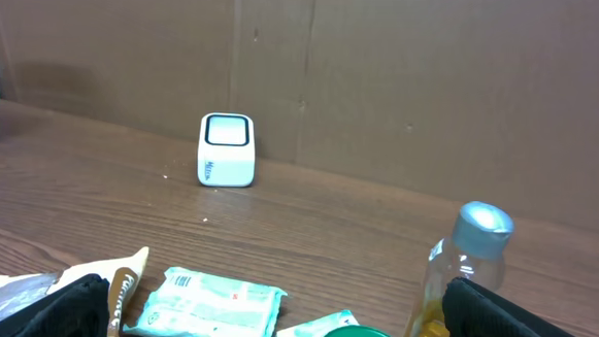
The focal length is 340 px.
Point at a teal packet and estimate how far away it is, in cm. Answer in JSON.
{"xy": [210, 312], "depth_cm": 28.5}
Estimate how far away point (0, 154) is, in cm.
56.4
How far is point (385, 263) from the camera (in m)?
0.413
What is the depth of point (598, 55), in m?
0.450
